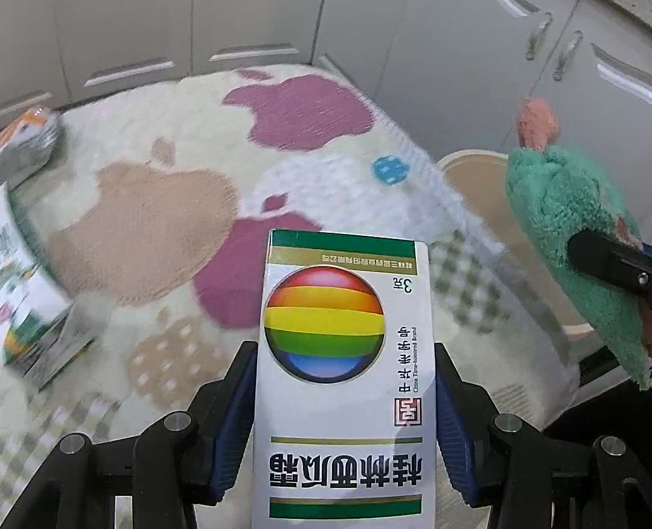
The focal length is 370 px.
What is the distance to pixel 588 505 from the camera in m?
0.050

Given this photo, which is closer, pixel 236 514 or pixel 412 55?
pixel 236 514

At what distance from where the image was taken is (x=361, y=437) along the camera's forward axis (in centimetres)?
9.1

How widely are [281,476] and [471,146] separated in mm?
819

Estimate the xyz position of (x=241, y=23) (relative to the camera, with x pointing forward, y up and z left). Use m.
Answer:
(1.066, 0.830, 0.299)

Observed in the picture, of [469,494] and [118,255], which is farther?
[118,255]

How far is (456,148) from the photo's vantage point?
80.7 cm

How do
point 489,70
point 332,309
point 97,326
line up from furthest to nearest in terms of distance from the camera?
point 489,70
point 97,326
point 332,309

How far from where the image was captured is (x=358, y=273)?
10.9 cm

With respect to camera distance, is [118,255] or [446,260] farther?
[446,260]

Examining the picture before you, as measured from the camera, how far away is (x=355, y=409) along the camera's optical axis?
93mm

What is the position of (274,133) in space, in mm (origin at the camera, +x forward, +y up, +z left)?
(280, 103, 41)

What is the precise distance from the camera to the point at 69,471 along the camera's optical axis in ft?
0.184

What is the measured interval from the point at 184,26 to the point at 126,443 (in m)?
1.306

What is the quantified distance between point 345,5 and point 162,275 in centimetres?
118.0

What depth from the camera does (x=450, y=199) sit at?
0.266 m

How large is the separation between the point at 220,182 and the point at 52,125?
0.432 ft

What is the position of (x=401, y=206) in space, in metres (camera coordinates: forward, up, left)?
(0.252, 0.040, -0.052)

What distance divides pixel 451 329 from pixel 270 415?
5.55 inches

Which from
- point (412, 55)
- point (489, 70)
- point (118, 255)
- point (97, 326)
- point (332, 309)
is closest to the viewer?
point (332, 309)

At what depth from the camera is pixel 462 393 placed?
89 millimetres

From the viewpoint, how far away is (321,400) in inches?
3.67

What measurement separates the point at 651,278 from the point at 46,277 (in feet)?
0.863
